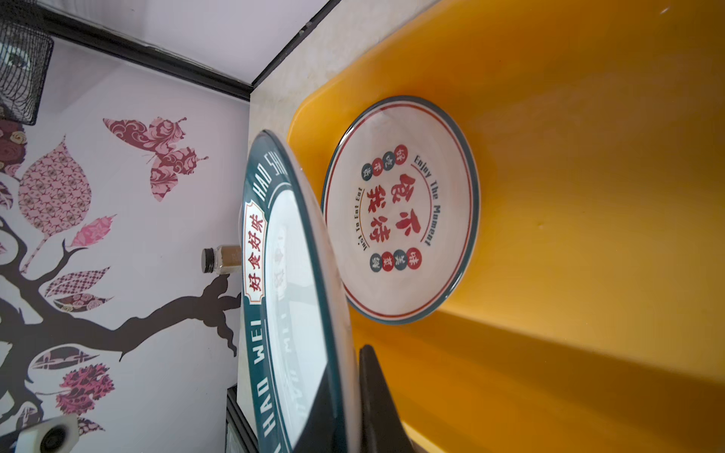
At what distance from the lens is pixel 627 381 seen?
134mm

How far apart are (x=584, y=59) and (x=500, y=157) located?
0.07m

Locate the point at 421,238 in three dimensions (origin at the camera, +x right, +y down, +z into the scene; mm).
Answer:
(60, 18, 221)

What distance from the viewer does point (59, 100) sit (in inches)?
18.45

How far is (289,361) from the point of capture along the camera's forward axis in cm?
17.1

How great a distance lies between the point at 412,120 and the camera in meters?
0.22

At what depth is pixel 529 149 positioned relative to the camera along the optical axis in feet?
0.56

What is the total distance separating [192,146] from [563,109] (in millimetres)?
691

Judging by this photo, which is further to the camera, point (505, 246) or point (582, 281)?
point (505, 246)

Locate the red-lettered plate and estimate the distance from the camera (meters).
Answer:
(400,212), 0.241 meters

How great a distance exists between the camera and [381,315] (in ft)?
0.76

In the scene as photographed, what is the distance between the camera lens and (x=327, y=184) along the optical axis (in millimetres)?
313

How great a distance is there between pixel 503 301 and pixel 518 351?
31 mm

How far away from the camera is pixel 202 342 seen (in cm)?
62.4

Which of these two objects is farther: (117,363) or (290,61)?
(117,363)

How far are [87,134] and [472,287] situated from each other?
707 millimetres

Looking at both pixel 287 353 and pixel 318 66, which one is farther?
pixel 318 66

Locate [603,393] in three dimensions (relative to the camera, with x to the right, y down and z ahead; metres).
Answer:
(0.139, 0.093, 0.141)
